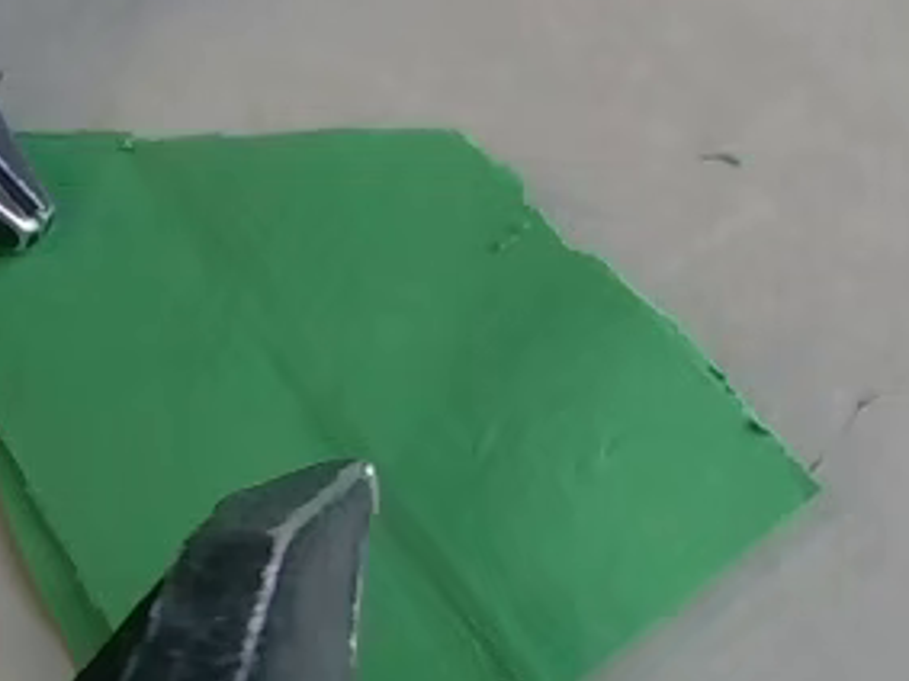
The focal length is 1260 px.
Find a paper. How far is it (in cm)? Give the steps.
Location: (248, 309)
Edges: (65, 641), (535, 212)
Apparent size = √((535 − 65)² + (641 − 212)²) = 636 px
Actual size ≈ 8.0 cm
Distance = focal length × actual size / apparent size = 1260 × 8.0 / 636 = 15.8 cm
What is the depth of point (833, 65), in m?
0.18
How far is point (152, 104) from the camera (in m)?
0.18
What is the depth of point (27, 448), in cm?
16.1
